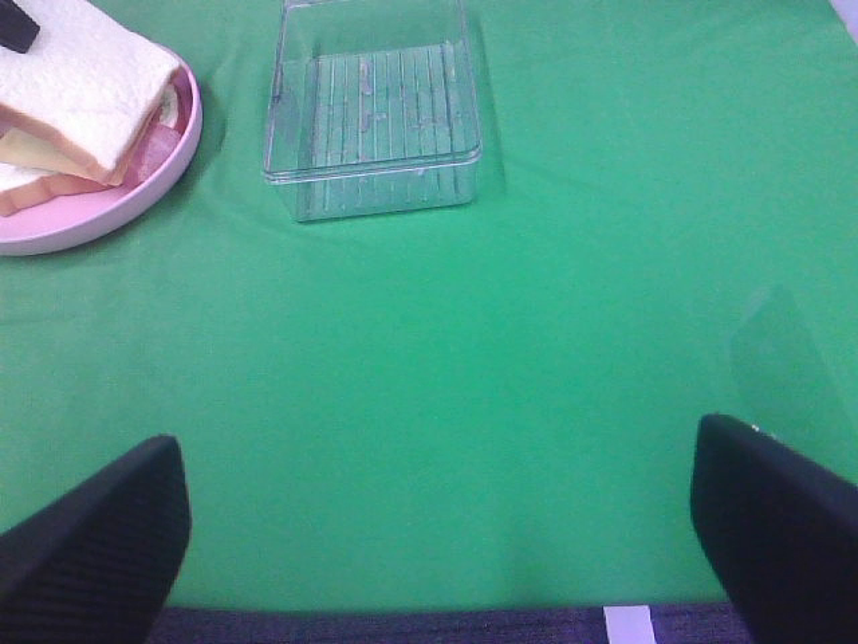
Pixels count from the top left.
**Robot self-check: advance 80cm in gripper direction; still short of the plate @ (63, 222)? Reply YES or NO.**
NO

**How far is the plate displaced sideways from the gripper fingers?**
left 23.6cm

